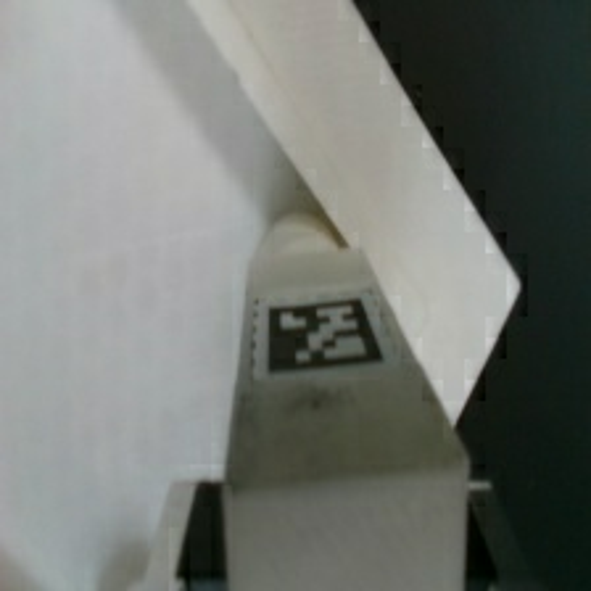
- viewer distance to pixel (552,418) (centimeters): 16.4
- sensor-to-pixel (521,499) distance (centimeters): 16.9
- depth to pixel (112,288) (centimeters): 13.6
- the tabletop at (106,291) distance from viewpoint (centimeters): 13.6
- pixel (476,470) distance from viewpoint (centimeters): 16.5
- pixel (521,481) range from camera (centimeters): 16.7
